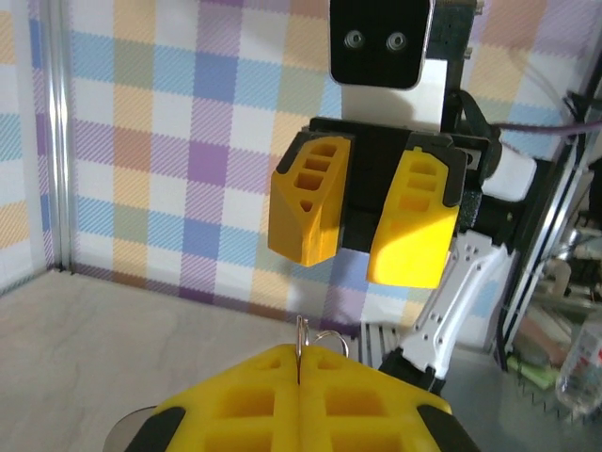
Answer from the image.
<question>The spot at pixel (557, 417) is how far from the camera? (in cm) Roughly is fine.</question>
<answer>About 65 cm.</answer>
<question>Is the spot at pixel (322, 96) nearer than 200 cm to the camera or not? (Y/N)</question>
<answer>Y</answer>
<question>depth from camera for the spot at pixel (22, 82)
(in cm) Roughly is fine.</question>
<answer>Somewhere near 71 cm.</answer>
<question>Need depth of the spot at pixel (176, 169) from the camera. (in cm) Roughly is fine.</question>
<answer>It's roughly 82 cm from the lens.</answer>
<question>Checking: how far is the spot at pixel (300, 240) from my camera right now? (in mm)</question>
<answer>About 130 mm from the camera.</answer>
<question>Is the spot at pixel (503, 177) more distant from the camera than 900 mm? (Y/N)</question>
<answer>N</answer>
